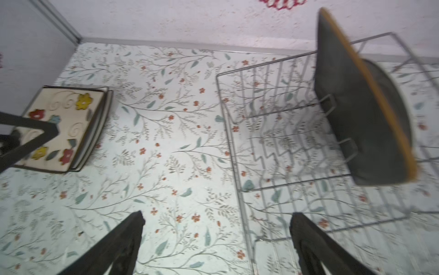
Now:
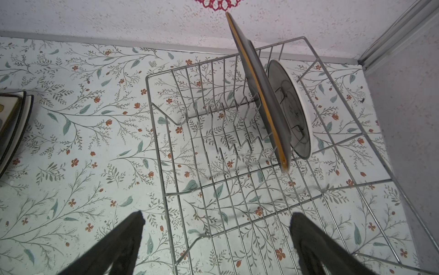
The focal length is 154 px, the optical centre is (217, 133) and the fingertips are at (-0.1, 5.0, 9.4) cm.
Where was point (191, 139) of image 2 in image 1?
[248, 139]
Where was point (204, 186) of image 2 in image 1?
[261, 188]
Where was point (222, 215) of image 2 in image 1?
[280, 221]
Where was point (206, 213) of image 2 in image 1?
[263, 216]
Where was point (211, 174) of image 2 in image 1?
[269, 177]
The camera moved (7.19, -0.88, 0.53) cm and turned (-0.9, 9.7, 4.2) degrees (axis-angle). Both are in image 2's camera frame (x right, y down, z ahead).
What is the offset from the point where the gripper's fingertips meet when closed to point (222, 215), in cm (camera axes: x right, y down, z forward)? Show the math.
Same point in image 1: (280, 221)
Lens distortion: small
Without the rotation = (280, 221) rotated by (0.9, -9.7, -4.2) degrees = (257, 210)
Shift in x = 257 - 222 = 35 px
Pixels from centre = 257 - 217 = 40 px
Depth = (focal length * move right - pixels from centre * move ahead) / shift = (154 * 7.19 - 40 * 0.53) / 35 = (1107.26 - 21.2) / 35 = 1086.06 / 35 = 31.0 cm
Right of the camera ~ 0.8 cm
Down from the camera ~ 15.4 cm
From the fingertips = (right, down, depth) - fingertips = (0.8, 15.4, 31.0) - (-0.1, 5.0, 9.4) = (0.9, 10.4, 21.6) cm
Between the fingers? no
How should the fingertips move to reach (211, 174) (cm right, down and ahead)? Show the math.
Same point in image 1: (269, 177)
Lens distortion: small
Without the rotation = (269, 177) rotated by (0.9, -9.7, -4.2) degrees = (244, 170)
Shift in x = 244 - 211 = 33 px
Pixels from centre = 244 - 217 = 27 px
Depth = (focal length * move right - pixels from centre * move ahead) / shift = (154 * 7.19 - 27 * 0.53) / 33 = (1107.26 - 14.31) / 33 = 1092.95 / 33 = 33.1 cm
Right of the camera ~ -1.3 cm
Down from the camera ~ 8.3 cm
From the fingertips = (right, down, depth) - fingertips = (-1.3, 8.3, 33.1) - (-0.1, 5.0, 9.4) = (-1.2, 3.3, 23.7) cm
Between the fingers? no
